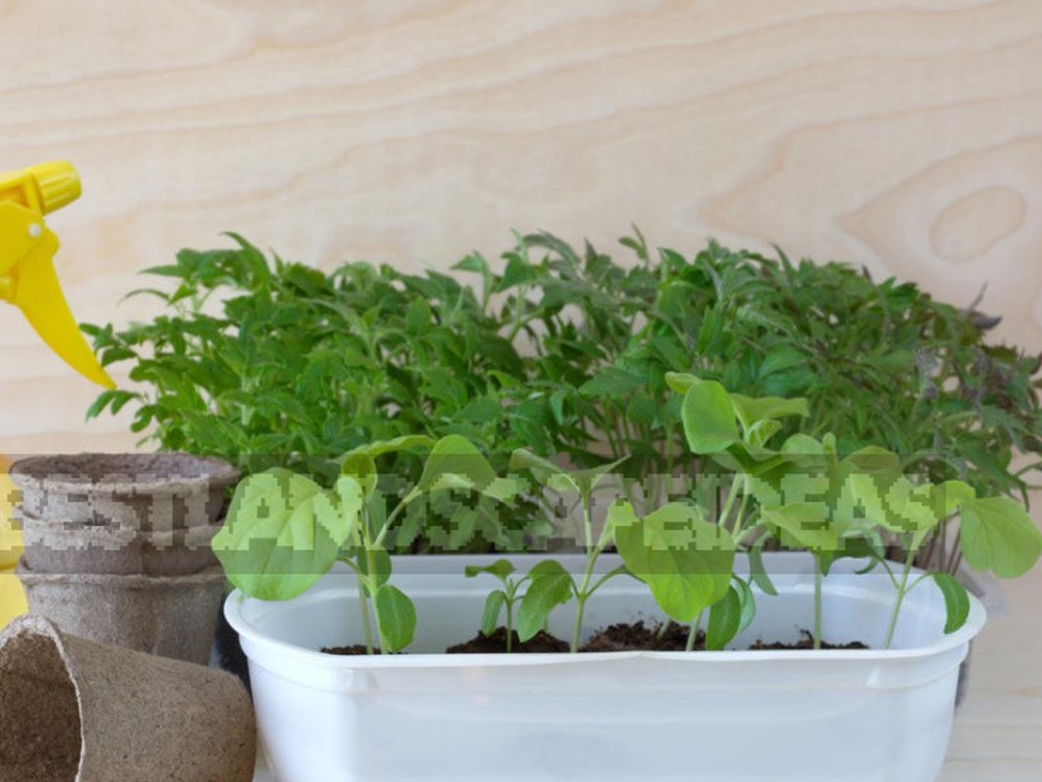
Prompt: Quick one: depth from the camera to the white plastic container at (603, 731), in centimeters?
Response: 77.6 centimeters

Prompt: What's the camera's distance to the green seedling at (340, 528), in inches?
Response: 29.7 inches

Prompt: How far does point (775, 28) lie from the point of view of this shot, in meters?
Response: 1.089 meters

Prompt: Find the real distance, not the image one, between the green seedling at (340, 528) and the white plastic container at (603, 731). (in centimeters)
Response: 10.7 centimeters

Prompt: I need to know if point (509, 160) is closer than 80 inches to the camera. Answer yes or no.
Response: Yes

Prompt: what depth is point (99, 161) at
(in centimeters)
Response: 110.3 centimeters

